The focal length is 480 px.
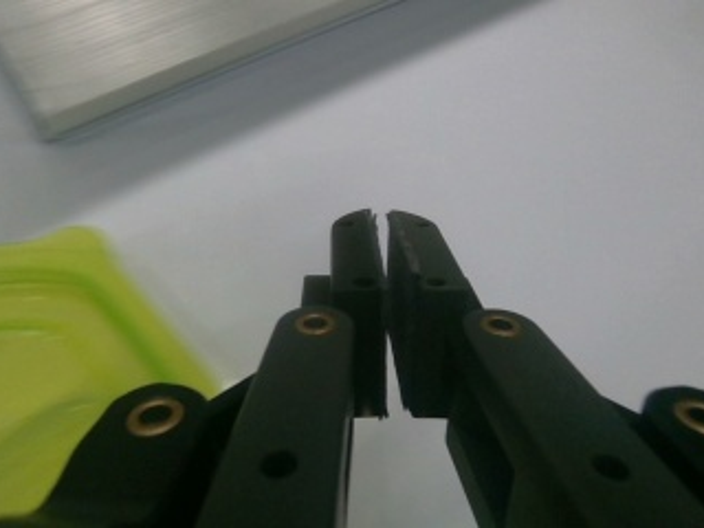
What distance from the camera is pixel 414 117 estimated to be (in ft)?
0.749

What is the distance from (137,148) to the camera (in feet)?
0.676

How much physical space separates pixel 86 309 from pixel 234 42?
13.8 centimetres

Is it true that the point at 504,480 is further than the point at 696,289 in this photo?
No

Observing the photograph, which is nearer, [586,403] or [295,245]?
[586,403]

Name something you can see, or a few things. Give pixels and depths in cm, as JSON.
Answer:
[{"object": "tray", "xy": [3, 331], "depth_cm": 16.0}]

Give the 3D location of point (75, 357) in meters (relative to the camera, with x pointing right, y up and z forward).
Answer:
(-0.092, -0.031, 0.158)

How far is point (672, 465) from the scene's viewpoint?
5.7 cm

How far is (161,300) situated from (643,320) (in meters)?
0.180

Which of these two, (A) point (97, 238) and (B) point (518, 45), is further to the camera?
(B) point (518, 45)

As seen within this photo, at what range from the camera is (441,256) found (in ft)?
0.319

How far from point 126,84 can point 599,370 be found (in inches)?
8.72

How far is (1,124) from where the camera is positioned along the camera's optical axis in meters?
0.207

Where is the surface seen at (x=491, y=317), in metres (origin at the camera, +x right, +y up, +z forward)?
(0.023, -0.009, 0.080)

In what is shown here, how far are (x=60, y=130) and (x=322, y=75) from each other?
12.1 cm

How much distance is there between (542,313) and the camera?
17.9 cm

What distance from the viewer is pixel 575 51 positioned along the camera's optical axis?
0.264 meters

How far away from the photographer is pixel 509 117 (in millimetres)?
233
